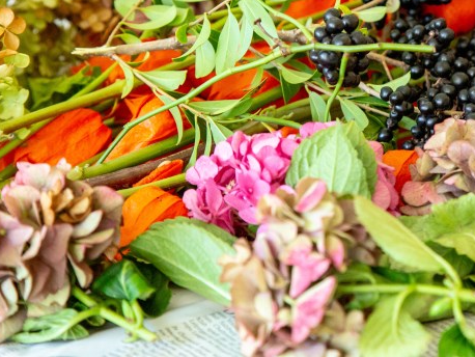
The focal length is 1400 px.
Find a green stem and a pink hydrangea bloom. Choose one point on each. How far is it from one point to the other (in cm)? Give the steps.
Green stem: at (263, 62), depth ≈ 70.2 cm
Pink hydrangea bloom: at (259, 175), depth ≈ 65.8 cm
Difference across the image ≈ 5.3 cm
Depth difference = 70.2 - 65.8 = 4.4 cm
Straight-line distance = sqrt(difference across the image^2 + depth difference^2) = sqrt(5.3^2 + 4.4^2) = 6.9 cm
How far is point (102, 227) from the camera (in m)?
0.65
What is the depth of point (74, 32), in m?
0.86
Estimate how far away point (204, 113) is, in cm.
71.2
